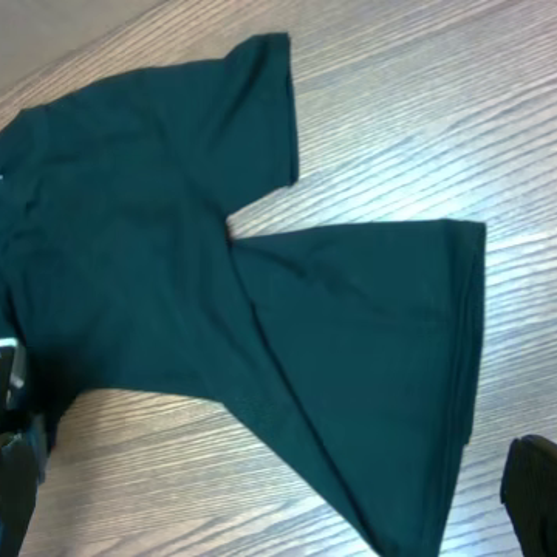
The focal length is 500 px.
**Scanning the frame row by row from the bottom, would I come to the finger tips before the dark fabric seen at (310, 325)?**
Yes.

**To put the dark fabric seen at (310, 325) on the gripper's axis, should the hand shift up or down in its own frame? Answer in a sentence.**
For pointing at the dark fabric seen at (310, 325), the required vertical shift in the tool frame is down.

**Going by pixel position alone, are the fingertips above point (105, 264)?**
No.

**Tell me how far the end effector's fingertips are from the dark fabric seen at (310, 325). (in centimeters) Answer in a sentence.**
The distance from the fingertips to the dark fabric seen at (310, 325) is 37.1cm.

